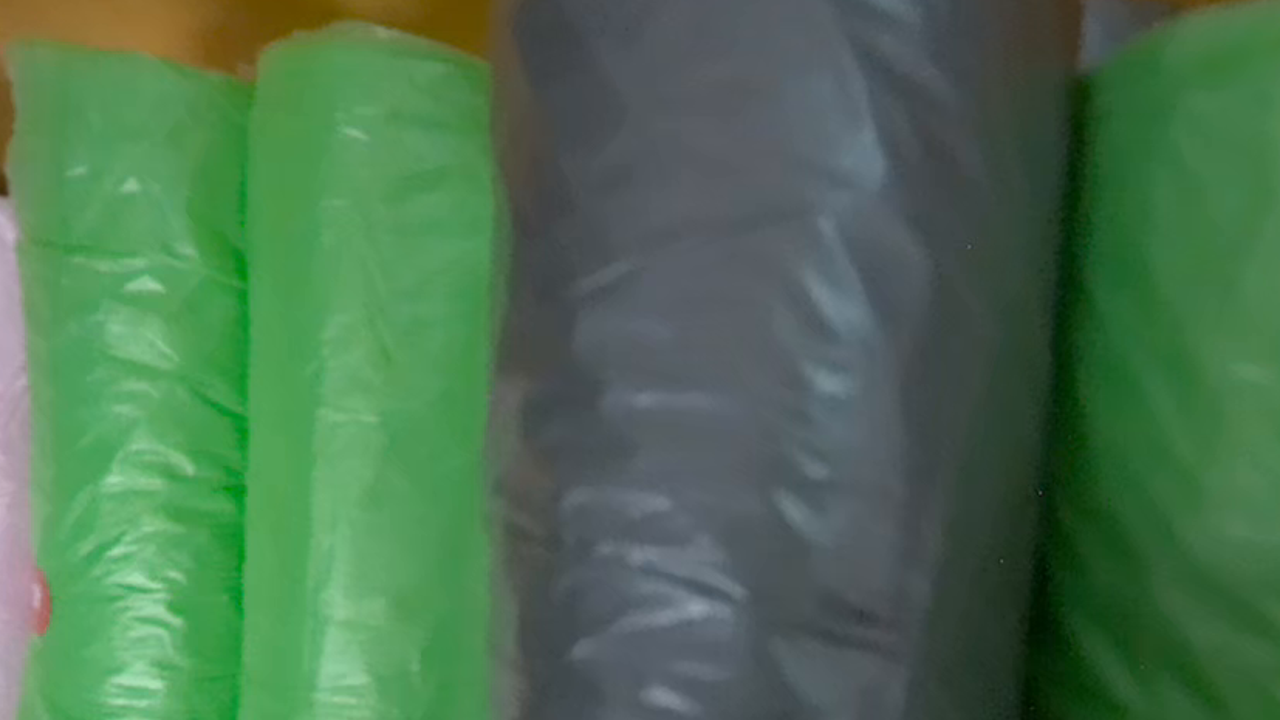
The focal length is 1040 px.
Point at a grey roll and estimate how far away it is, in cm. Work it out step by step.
Location: (787, 36)
Edge pixels: (517, 620), (1024, 633)
Size in the image = sqrt((1024 - 517)^2 + (633 - 620)^2) = 507 px
Real size ≈ 3.7 cm
Depth = focal length * real size / size in the image = 1040 * 3.7 / 507 = 7.6 cm
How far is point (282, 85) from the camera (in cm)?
13.5
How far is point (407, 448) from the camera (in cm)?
13.4
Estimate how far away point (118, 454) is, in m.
0.148
